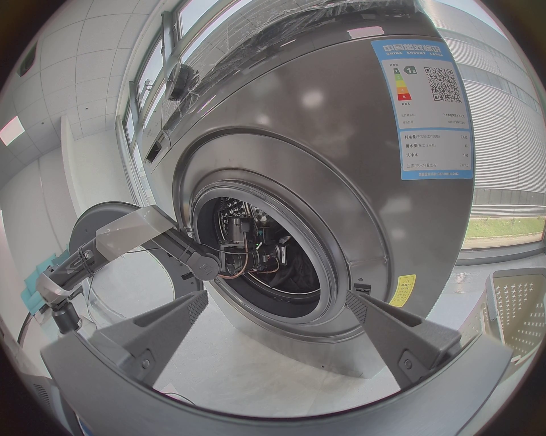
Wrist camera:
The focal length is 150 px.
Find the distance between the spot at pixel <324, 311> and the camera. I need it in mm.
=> 204 millimeters
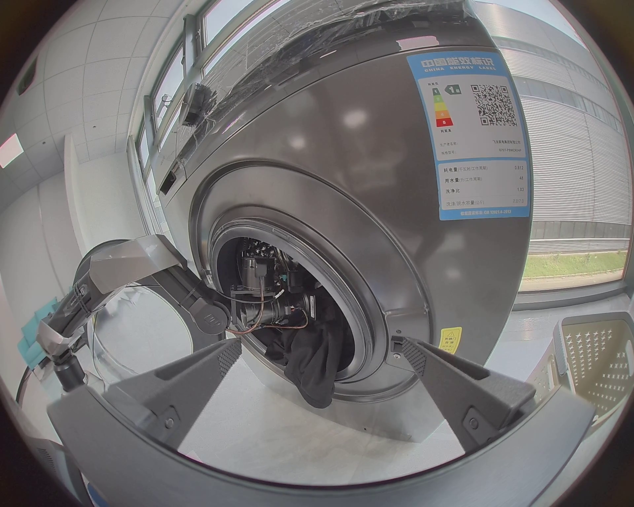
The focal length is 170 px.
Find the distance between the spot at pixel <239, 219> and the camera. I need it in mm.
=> 200 millimeters
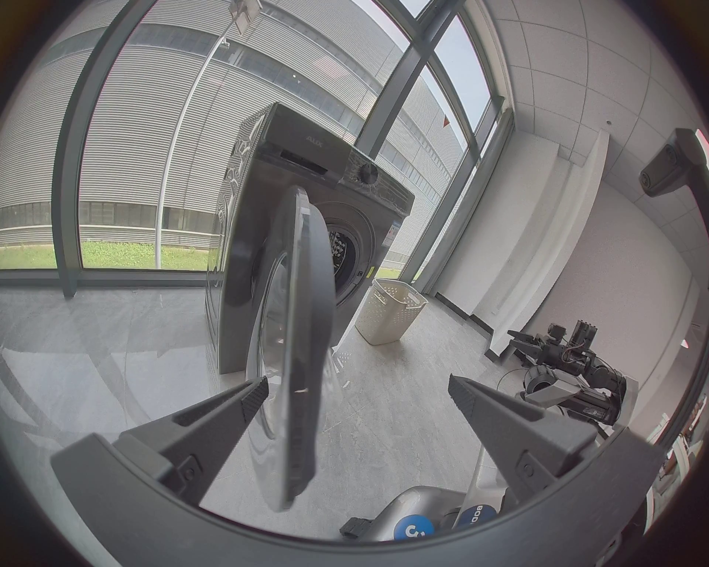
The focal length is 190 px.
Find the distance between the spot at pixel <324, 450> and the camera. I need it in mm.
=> 517 millimeters
